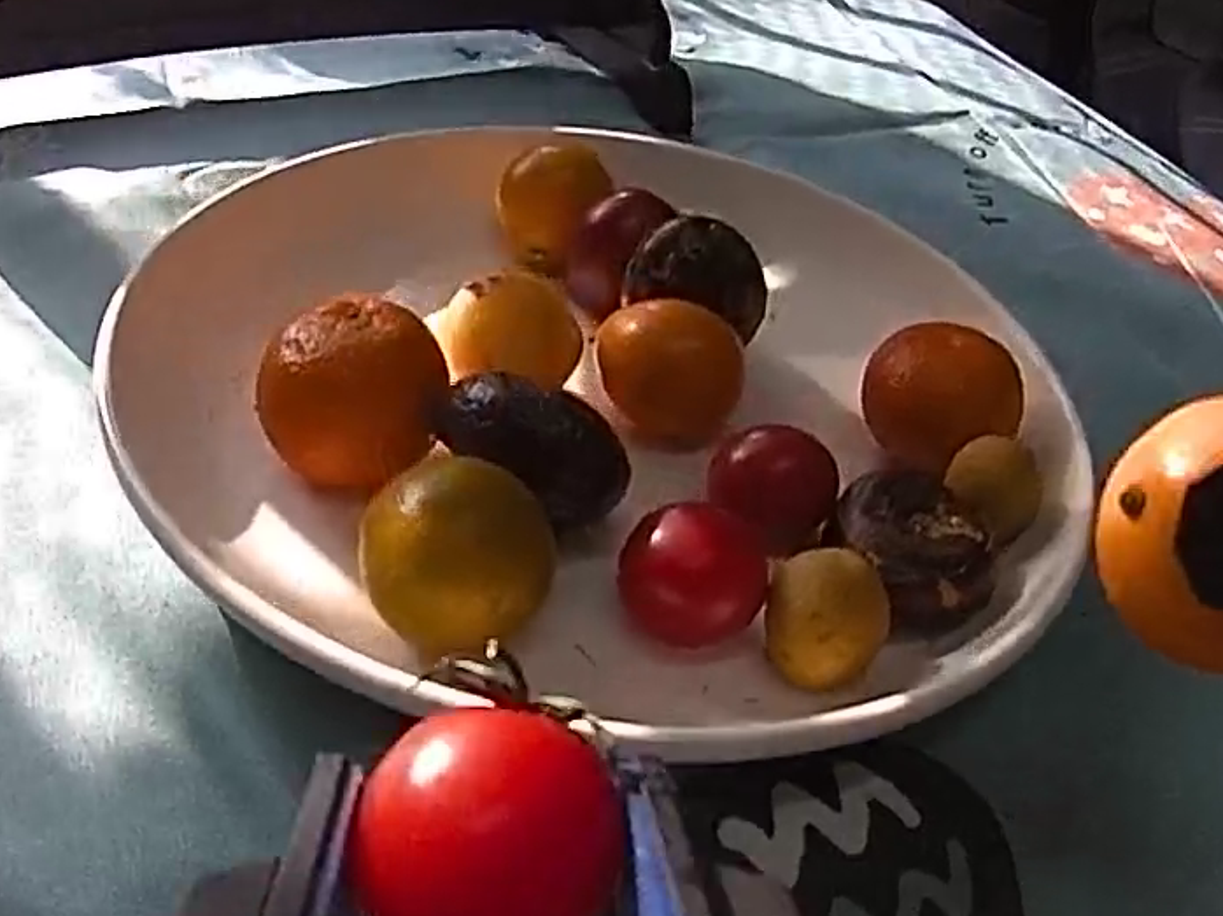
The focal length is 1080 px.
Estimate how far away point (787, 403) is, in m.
0.304
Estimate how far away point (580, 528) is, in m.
0.242
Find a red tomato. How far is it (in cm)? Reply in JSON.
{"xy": [487, 841], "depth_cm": 10.6}
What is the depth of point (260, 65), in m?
0.495
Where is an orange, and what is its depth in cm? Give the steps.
Location: (353, 375)
Endpoints: (271, 446), (432, 336)
Span in pixels = √((432 − 271)² + (446 − 336)²) = 195 px
Physical span ≈ 4.5 cm
Distance from the camera = focal length × physical span / span in pixels = 1080 × 4.5 / 195 = 24.9 cm
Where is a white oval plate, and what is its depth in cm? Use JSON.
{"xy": [400, 209], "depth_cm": 34.2}
